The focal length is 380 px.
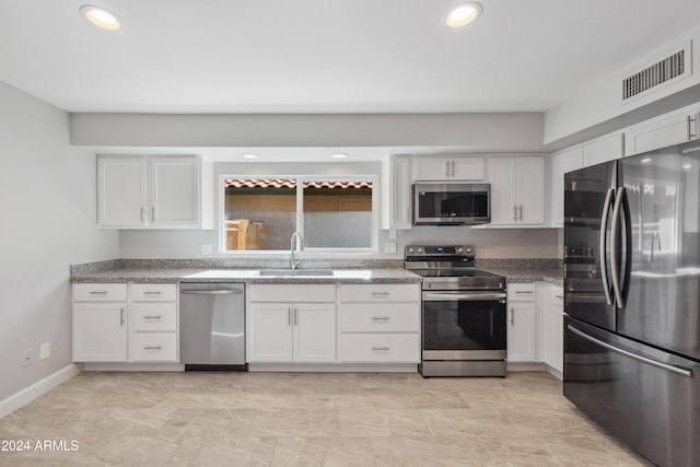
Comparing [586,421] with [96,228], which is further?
[96,228]

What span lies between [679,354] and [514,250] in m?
2.26

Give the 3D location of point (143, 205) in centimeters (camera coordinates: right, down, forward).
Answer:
(-195, -27, 363)

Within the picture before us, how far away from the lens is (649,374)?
1948mm

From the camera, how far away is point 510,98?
300 centimetres

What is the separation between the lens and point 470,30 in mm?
1980

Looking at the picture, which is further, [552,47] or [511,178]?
[511,178]

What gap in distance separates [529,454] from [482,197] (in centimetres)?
214

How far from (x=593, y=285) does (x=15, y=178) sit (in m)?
3.95

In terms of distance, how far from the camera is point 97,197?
362cm

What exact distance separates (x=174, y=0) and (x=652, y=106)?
2.70 meters

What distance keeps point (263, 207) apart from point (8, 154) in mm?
2080

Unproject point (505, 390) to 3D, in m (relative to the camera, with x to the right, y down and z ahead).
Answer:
(1.25, 1.26, 3.06)

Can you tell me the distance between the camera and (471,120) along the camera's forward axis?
333cm

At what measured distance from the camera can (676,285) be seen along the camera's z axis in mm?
1790

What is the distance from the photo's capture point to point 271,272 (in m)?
3.78

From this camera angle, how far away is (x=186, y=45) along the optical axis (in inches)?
84.0

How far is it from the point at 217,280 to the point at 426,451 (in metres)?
2.14

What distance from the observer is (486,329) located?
3.32m

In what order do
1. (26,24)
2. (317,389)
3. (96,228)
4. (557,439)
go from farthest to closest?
1. (96,228)
2. (317,389)
3. (557,439)
4. (26,24)

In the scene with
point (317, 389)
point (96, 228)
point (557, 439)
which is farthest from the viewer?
point (96, 228)

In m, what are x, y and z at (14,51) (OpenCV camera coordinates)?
(-1.93, -1.04, 2.21)
